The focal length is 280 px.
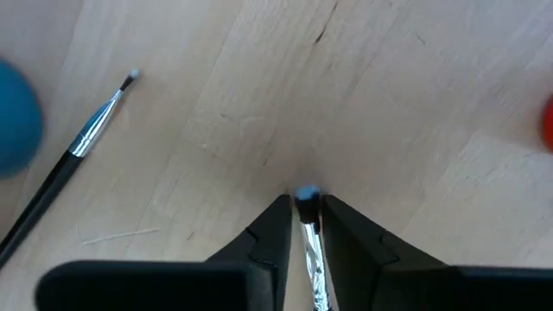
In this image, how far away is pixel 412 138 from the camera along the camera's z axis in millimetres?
96

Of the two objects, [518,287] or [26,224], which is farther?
[26,224]

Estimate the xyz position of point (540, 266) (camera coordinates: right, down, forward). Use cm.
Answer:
(10.2, 4.2, 10.8)

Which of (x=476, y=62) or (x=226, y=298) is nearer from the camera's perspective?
(x=226, y=298)

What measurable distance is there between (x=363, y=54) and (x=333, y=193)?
48 millimetres

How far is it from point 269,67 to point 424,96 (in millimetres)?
52

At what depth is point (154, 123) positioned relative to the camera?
97 millimetres

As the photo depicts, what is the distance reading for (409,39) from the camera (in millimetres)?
87

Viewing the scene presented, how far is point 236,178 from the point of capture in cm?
10.2

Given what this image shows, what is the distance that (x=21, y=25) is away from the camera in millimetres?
89

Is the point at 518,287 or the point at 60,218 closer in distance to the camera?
the point at 518,287

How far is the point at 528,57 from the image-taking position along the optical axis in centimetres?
8.8

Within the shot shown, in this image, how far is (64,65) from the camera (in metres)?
0.092

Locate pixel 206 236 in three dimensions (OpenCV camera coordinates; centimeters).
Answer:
(-2.8, 3.0, 10.8)

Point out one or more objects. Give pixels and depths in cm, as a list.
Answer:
- paintbrush [308, 242]: 10.7 cm
- tabletop [363, 103]: 9.3 cm

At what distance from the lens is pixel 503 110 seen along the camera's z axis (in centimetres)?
9.3

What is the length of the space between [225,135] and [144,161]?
32 mm

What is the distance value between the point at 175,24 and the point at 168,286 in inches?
3.18
